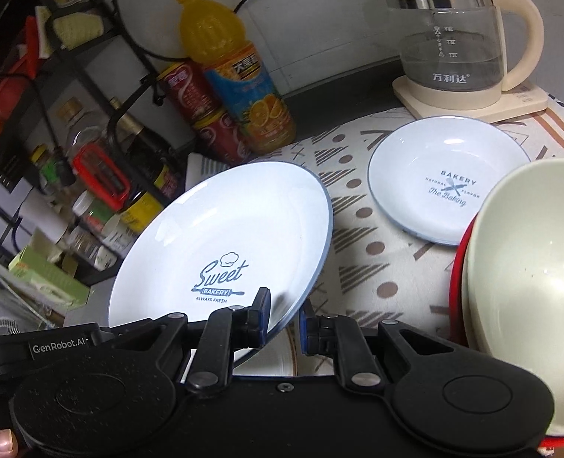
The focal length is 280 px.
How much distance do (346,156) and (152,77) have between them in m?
0.303

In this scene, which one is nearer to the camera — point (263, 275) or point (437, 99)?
point (263, 275)

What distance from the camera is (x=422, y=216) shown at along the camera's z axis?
0.237 meters

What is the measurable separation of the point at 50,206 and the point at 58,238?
0.061 meters

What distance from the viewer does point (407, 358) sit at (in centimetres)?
6.0

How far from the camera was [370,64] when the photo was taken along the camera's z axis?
385mm

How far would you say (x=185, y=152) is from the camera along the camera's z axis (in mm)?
425

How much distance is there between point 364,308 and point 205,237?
0.145m

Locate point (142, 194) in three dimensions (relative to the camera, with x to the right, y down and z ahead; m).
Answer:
(-0.171, -0.043, 0.309)

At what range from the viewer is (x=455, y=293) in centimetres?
11.8

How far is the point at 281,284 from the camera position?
0.167 metres

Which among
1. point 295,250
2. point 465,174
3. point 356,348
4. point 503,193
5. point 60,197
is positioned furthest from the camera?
point 60,197

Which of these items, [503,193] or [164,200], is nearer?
[503,193]

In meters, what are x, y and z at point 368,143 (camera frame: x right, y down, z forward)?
(0.110, -0.108, 0.326)

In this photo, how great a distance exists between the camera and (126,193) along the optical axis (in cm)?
30.8

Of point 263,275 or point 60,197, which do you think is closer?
point 263,275

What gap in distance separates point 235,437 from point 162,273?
0.657ft

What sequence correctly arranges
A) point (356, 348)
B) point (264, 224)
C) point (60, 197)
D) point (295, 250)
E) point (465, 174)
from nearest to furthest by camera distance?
point (356, 348) < point (295, 250) < point (264, 224) < point (465, 174) < point (60, 197)

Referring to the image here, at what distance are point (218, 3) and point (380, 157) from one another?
28.2cm

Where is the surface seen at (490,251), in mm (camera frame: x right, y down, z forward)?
(112, 12, 117)

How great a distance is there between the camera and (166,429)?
0.126ft

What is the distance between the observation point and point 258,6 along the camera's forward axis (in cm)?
30.7

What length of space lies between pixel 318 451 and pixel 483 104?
368 mm
